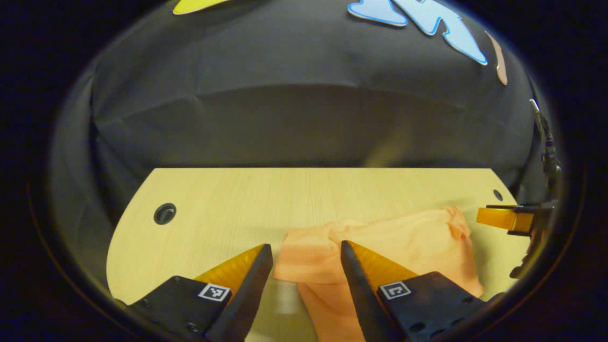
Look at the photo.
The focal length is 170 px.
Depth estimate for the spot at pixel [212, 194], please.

roughly 35.4 centimetres

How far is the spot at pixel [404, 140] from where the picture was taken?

roughly 34.1 centimetres

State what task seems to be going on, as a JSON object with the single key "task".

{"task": "handling or folding a piece of orange fabric on a table"}

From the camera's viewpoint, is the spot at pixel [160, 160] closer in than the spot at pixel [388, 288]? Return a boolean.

false

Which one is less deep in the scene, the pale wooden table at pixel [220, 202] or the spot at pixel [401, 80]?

the spot at pixel [401, 80]

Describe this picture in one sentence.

A fisheye view from a gripper shows its black and yellow fingers over an orange cloth on a pale wooden table, with dark fabric behind and another gripper partly visible at the right.

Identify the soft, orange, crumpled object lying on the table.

It is a piece of orange cloth, possibly a garment.

